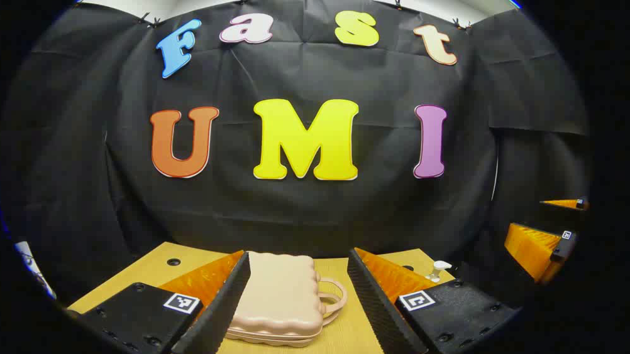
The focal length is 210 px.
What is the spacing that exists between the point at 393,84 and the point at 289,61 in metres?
0.37

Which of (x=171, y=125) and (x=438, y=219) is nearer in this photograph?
(x=171, y=125)

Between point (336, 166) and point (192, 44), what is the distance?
79.2 cm

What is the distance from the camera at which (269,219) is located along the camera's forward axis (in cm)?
59.7

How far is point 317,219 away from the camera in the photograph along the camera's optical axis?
60.9 cm

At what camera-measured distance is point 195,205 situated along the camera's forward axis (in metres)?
0.57

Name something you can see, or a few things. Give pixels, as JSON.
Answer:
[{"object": "wooden table", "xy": [341, 348]}, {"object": "small pale pink suitcase", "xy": [278, 300]}]

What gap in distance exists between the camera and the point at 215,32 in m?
0.52

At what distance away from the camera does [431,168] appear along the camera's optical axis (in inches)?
24.33

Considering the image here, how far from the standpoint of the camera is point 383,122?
1.955ft

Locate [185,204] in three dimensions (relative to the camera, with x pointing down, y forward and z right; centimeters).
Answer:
(11.2, 57.1, -43.7)

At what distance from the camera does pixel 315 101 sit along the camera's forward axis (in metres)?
0.57

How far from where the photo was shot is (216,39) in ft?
1.72

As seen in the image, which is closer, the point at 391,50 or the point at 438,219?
the point at 391,50

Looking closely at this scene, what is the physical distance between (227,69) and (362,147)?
55.8 cm

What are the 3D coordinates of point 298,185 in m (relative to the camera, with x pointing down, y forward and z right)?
(0.029, 0.593, -0.049)

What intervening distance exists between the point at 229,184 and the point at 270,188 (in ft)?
0.43
